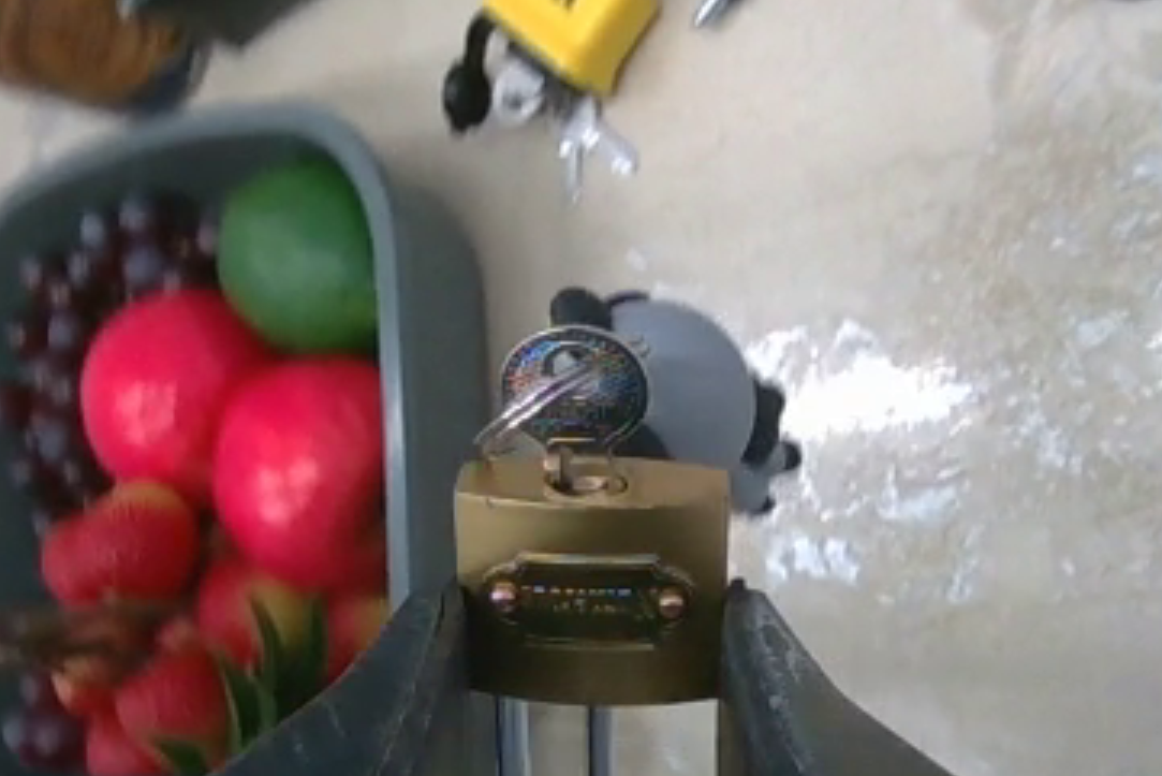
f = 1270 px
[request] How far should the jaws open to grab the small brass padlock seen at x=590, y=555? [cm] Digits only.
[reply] 3
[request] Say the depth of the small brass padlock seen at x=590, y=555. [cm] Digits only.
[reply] 14
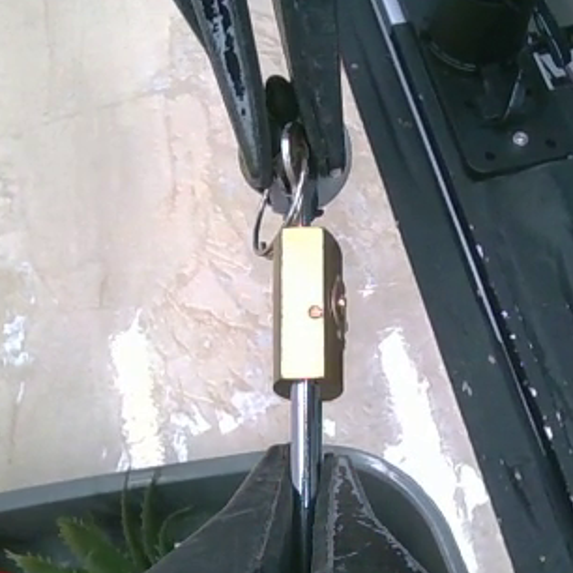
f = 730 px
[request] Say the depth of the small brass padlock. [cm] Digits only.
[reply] 12
